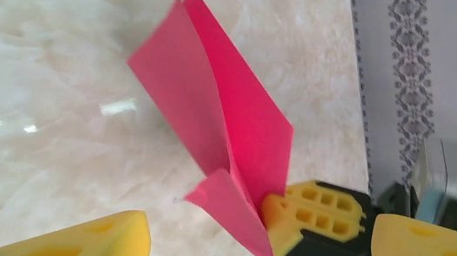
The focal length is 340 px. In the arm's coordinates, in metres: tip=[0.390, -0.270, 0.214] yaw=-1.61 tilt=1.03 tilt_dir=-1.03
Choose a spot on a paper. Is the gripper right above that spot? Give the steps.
Paper: pixel (232, 128)
Where the gripper would land: (3, 165)
Gap right in the picture ≈ 0.070 m
Gap up in the picture ≈ 0.025 m
Picture right, in the arm's axes = (cos(yaw), sin(yaw)) = (cos(-1.61), sin(-1.61)) = (-0.039, -0.999)
Picture up, in the arm's axes = (-sin(yaw), cos(yaw)) = (0.999, -0.039)
Move = gap right * picture right + gap up * picture up = 0.070 * (-0.039, -0.999) + 0.025 * (0.999, -0.039) = (0.022, -0.071) m
New position = tip + move = (0.390, -0.270) + (0.022, -0.071) = (0.412, -0.341) m
Length of the move = sqrt(0.022^2 + (-0.071)^2) = 0.074 m
Lined up (within 0.02 m)? 0.074 >= 0.02, so no
